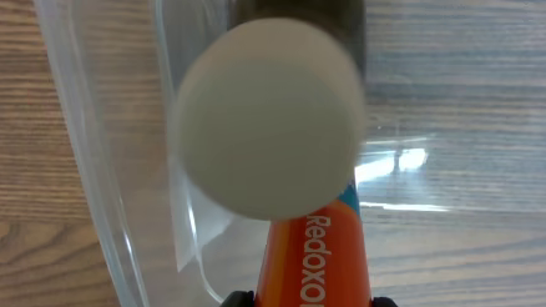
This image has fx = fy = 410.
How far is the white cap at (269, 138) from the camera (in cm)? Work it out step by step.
Actual size: about 2.9 cm
Opposite edges: (269, 19), (269, 219)
Size in pixels = 219 - 19 = 200 px
Distance from the camera = focal length * actual size / size in pixels = 410 * 2.9 / 200 = 5.9 cm
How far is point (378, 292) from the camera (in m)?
0.23
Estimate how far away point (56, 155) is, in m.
0.20
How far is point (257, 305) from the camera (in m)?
0.09
